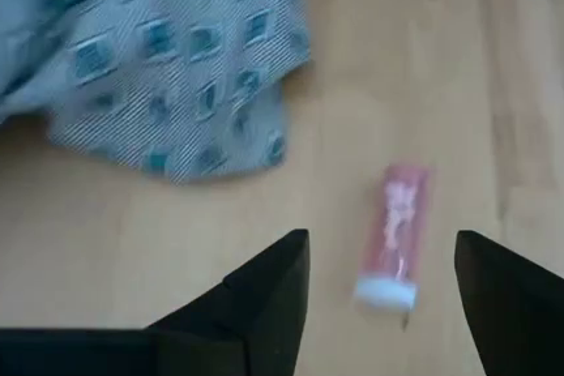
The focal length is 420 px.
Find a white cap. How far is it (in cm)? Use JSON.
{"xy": [385, 291], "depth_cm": 18.2}
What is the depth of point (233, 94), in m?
0.191
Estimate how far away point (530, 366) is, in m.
0.070
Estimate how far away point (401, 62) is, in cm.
23.7
